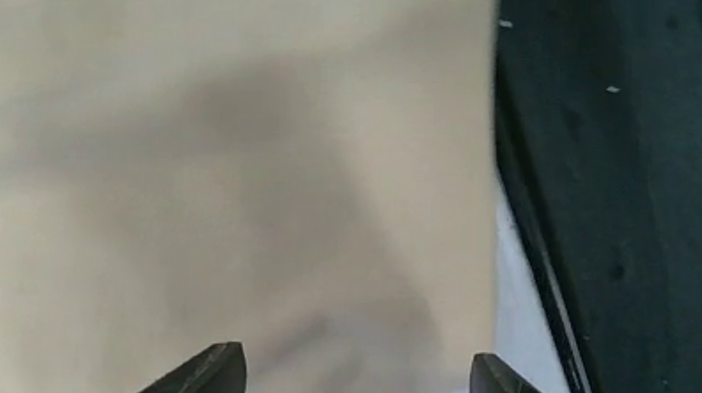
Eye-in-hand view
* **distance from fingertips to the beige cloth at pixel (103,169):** 9.3 cm
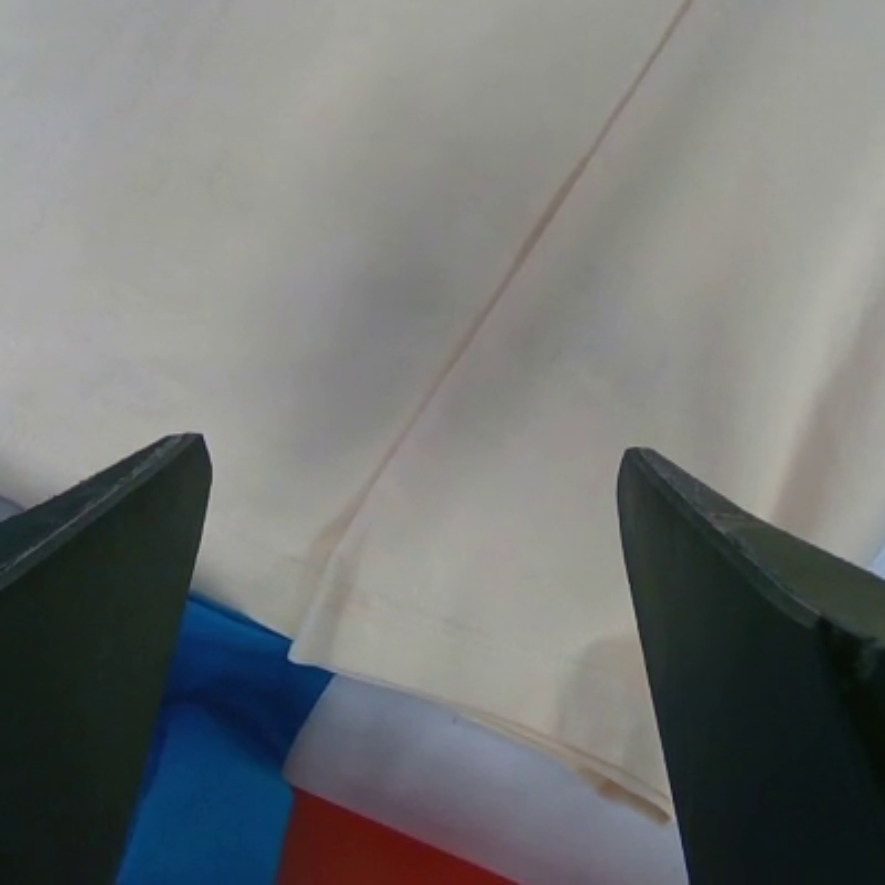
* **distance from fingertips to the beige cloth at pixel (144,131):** 13.2 cm
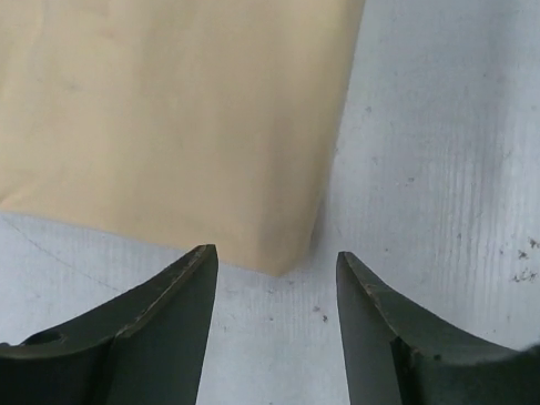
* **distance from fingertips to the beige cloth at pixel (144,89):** 13.2 cm
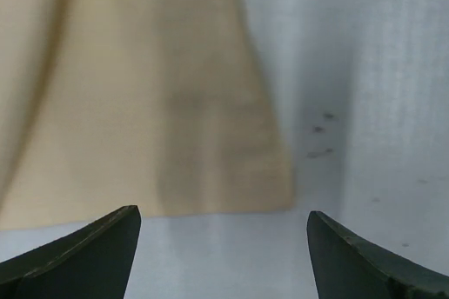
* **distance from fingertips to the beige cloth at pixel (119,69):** 8.1 cm
